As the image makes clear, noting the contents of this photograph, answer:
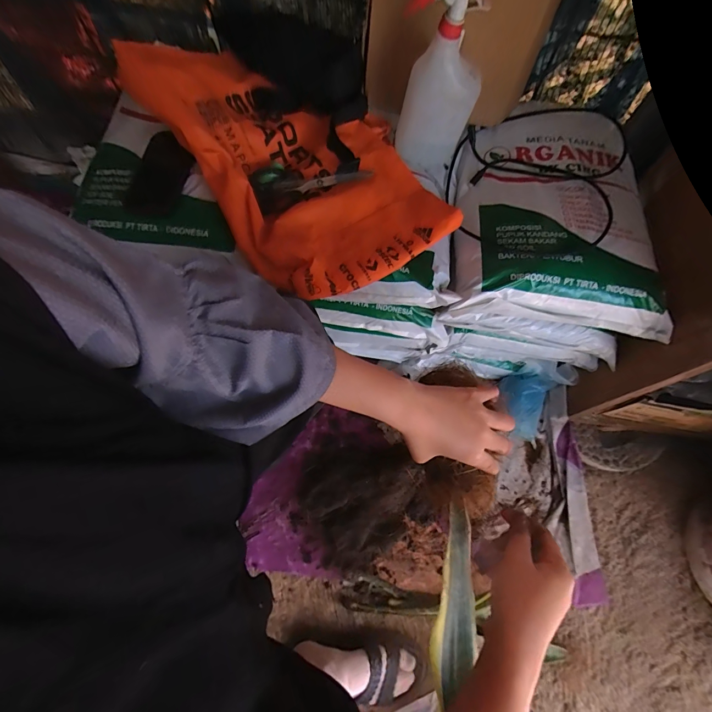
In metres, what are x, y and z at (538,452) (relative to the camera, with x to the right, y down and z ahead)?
(0.395, 0.210, 0.801)

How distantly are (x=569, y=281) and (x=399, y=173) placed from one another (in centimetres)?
29.8

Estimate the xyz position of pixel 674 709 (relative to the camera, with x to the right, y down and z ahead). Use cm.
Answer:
(55.5, 61.6, 64.4)

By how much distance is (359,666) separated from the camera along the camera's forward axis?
59.1 cm

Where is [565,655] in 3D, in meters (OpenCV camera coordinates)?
(0.376, 0.538, 0.664)

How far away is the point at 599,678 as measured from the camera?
657 millimetres

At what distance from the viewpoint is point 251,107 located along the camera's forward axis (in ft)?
1.91

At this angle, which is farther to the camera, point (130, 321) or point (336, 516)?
point (336, 516)

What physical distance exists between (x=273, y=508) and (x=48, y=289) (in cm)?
63.5

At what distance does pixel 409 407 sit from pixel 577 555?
0.65 m

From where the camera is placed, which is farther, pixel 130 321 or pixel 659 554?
pixel 659 554

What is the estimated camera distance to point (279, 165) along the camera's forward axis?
1.899ft

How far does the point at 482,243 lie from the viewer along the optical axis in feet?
1.82

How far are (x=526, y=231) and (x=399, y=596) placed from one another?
667 millimetres

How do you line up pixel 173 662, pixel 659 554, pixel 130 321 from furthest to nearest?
pixel 659 554 > pixel 130 321 > pixel 173 662

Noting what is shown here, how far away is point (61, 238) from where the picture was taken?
20.8cm

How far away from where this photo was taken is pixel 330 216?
54.2 centimetres

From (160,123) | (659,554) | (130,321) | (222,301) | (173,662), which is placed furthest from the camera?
(659,554)

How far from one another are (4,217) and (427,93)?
534mm

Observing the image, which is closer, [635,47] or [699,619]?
[635,47]

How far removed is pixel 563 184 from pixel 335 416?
58.5cm

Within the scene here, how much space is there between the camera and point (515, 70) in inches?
21.68

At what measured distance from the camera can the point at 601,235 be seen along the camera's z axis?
1.757 feet
